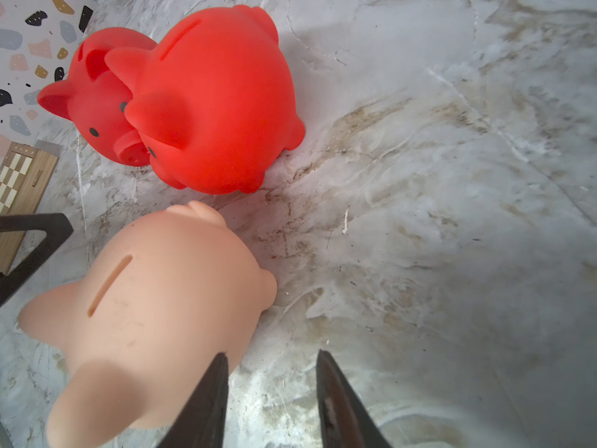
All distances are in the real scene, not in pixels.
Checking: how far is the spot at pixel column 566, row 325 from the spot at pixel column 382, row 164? About 119 millimetres.
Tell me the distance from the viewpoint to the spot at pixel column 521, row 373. About 134 millimetres.
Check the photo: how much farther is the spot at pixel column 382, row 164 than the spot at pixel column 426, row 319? About 32 millimetres.
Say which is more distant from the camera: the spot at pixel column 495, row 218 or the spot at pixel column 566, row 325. The spot at pixel column 495, row 218.
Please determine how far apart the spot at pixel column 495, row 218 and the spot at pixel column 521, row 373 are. About 73 millimetres.
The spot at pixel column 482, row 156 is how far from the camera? About 165 millimetres.
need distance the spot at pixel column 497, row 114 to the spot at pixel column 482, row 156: About 27 millimetres.
